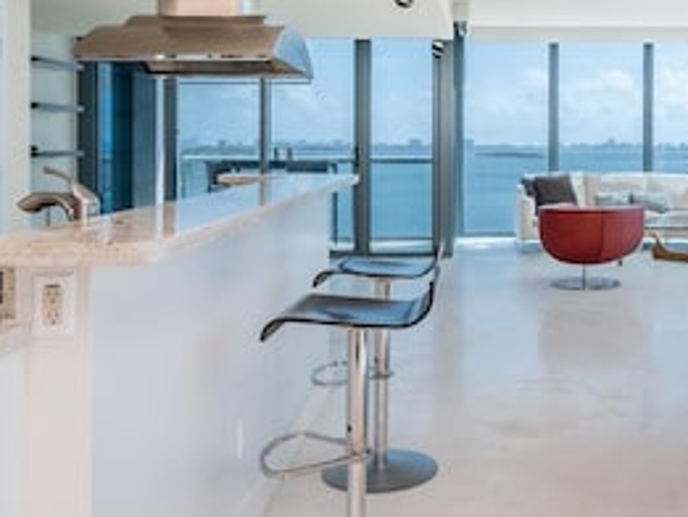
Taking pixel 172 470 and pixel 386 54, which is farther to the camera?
pixel 386 54

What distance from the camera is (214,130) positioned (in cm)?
1031

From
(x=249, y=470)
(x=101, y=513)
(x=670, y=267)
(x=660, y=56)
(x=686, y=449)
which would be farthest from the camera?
(x=660, y=56)

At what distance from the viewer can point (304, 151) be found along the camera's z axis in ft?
33.6

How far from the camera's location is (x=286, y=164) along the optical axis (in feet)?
33.1

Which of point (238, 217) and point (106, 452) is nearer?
point (106, 452)

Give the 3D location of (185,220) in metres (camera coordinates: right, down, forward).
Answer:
(-0.40, -0.10, 2.34)

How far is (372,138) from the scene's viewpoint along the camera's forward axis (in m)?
10.2

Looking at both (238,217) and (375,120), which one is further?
(375,120)

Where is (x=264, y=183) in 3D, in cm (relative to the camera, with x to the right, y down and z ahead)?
(-37, -36, 440)

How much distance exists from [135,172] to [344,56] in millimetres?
2566

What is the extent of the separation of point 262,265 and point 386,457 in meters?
0.92

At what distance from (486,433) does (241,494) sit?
143 centimetres

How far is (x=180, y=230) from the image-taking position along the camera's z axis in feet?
6.66

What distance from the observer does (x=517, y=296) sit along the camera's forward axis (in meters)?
7.67

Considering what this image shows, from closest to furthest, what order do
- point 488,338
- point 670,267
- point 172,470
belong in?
point 172,470 < point 488,338 < point 670,267

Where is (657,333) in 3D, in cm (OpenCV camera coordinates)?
(209, 49, 621)

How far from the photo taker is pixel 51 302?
1764 mm

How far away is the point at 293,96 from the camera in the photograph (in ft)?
33.2

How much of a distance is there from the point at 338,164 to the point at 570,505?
714 cm

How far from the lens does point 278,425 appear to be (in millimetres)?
3739

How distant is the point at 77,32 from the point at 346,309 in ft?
20.6

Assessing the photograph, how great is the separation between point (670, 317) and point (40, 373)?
19.0ft
